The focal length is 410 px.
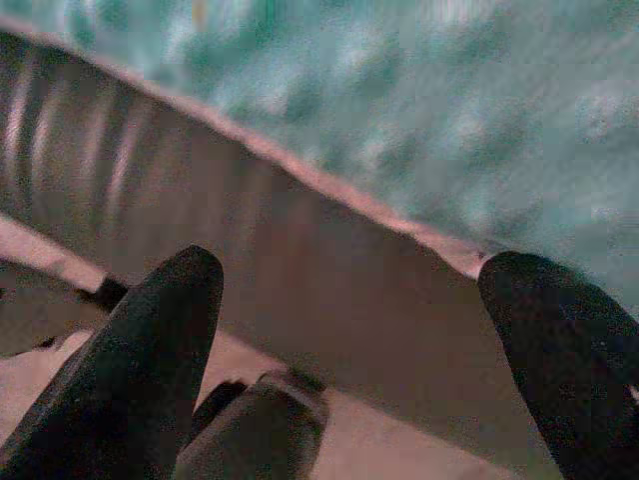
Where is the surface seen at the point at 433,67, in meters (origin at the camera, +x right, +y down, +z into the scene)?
(0.021, -0.030, 0.073)

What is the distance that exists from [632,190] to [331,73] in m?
0.060

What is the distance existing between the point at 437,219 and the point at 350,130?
0.094 ft

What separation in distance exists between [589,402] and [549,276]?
2.4 centimetres

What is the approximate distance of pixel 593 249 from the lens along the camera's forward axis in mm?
83

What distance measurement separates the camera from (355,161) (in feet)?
0.294

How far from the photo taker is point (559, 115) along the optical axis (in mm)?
70

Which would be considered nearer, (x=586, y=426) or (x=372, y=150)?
(x=586, y=426)

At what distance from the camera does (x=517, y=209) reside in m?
0.082

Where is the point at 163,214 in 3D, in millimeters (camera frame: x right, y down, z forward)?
(-78, -11, 200)

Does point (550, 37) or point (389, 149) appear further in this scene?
point (389, 149)

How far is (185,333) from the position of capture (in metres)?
0.074

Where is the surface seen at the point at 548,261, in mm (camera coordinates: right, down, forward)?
(48, 5, 84)

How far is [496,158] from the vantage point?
0.253ft

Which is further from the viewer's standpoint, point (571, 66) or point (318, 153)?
point (318, 153)

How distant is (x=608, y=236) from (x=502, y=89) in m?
0.037

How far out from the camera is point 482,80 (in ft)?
0.235

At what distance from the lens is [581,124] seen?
0.228 feet

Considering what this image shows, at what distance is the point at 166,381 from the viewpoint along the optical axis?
6.6 cm

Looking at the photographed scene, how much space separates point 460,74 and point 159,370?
0.072m

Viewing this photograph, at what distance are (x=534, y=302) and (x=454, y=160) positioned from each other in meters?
0.031
